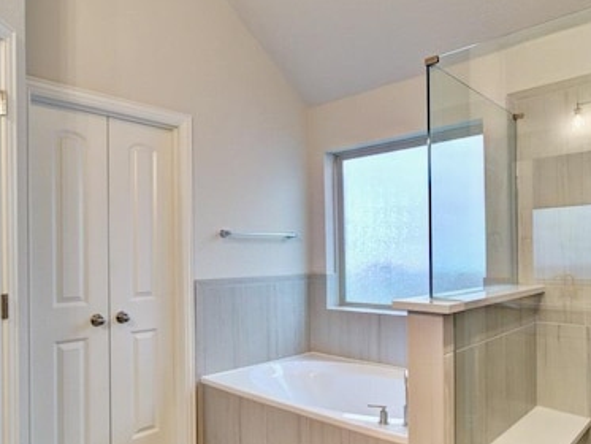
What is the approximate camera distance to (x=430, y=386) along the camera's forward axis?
155 centimetres

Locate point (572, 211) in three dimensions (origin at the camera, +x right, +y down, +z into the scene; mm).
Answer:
(1343, -41, 2189)

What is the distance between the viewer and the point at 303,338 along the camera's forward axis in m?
3.26

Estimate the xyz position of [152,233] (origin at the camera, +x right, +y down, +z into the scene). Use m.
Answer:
(-0.80, 0.08, 2.51)

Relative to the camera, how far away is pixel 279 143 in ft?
10.6

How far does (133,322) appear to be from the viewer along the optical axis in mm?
2395

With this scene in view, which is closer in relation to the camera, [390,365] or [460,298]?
[460,298]

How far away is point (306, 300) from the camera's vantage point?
3.32 metres

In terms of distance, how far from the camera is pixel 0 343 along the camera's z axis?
1.48m

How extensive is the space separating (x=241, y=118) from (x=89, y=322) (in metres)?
1.57

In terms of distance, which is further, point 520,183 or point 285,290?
point 285,290

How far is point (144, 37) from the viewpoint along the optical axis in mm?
2525

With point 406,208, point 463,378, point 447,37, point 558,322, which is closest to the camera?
point 463,378

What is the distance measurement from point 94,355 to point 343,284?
1.79 m

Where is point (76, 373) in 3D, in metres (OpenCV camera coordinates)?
(-1.09, 0.76, 2.16)

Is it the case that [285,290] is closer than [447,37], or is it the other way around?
[447,37]

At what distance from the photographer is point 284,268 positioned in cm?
318

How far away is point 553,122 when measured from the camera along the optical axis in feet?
7.44

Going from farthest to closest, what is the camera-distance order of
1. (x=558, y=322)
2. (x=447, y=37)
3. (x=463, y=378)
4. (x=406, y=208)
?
(x=406, y=208), (x=447, y=37), (x=558, y=322), (x=463, y=378)

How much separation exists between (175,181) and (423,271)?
1.65m

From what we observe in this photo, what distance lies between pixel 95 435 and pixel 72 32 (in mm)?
1997

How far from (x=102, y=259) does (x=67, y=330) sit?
387 mm

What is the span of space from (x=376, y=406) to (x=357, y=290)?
105 centimetres
